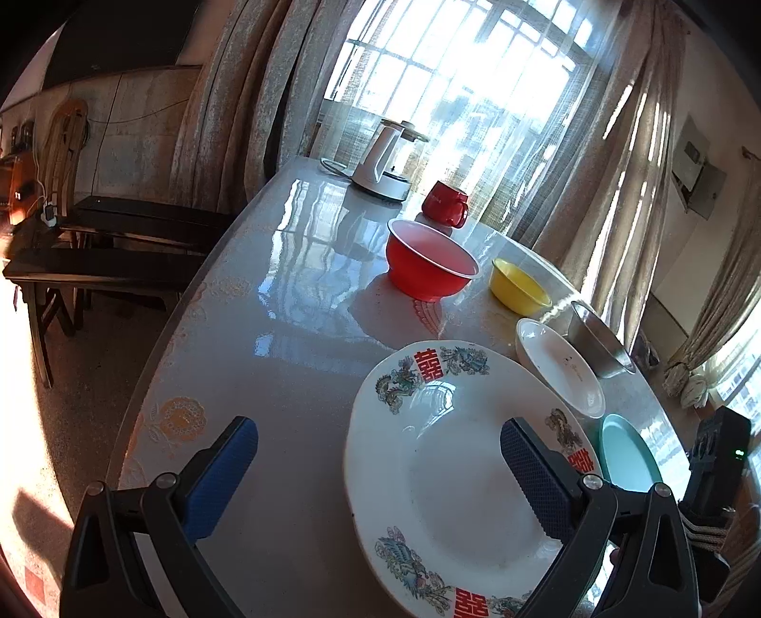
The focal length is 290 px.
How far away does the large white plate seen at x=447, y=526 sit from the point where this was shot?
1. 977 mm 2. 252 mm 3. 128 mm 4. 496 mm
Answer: 3.
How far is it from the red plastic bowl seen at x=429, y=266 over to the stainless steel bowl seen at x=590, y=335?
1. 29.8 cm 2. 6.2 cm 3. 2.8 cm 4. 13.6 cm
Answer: 1.
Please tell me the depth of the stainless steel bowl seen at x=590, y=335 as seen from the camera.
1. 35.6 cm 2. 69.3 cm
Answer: 1.
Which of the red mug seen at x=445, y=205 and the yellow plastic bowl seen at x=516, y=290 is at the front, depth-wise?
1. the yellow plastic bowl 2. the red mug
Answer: 1.
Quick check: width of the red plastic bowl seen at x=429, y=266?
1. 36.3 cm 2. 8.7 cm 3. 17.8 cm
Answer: 2.
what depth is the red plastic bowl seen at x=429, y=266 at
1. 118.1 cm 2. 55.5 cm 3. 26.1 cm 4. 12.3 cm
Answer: 3.
